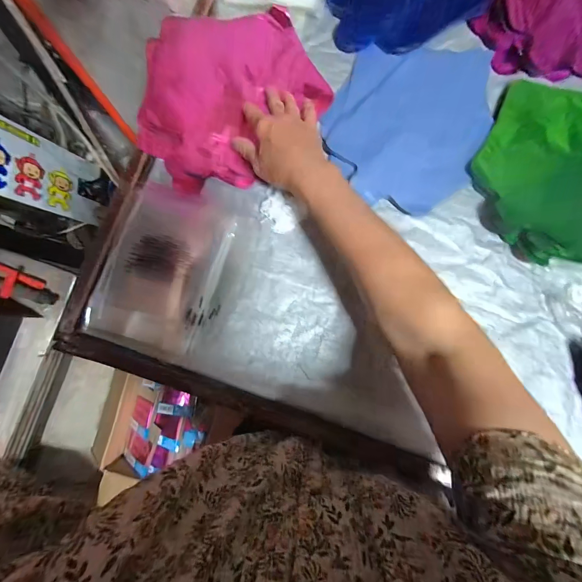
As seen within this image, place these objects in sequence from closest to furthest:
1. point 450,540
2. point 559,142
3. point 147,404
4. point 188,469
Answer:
point 450,540 < point 188,469 < point 559,142 < point 147,404

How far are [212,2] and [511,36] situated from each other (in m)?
0.432

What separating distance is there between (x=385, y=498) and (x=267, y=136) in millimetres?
374

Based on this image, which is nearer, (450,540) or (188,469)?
(450,540)

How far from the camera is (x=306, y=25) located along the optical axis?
1.449ft

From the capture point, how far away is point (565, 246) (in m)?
0.383

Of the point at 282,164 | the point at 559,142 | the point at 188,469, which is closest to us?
the point at 188,469

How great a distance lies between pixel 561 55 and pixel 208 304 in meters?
0.603

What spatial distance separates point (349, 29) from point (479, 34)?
0.191 m

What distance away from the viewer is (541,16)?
43.2cm

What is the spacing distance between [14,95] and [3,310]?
789mm

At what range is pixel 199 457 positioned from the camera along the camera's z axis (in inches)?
10.37

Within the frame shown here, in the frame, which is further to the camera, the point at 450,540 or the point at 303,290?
the point at 303,290

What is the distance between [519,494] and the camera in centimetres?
17.4

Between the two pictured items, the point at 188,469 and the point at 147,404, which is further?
the point at 147,404

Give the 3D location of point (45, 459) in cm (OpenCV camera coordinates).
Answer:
(-85.6, 58.7, 104.4)

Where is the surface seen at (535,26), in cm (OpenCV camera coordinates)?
(35.1, -38.0, 43.1)

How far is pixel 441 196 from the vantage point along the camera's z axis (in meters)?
0.405

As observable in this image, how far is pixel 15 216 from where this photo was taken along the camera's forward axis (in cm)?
108.9

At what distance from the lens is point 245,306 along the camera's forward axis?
38.5cm

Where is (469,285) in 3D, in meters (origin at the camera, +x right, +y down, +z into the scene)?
(0.234, -0.007, 0.394)

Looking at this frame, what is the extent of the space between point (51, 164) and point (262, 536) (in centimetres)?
106.6

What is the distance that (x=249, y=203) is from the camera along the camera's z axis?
0.403 m
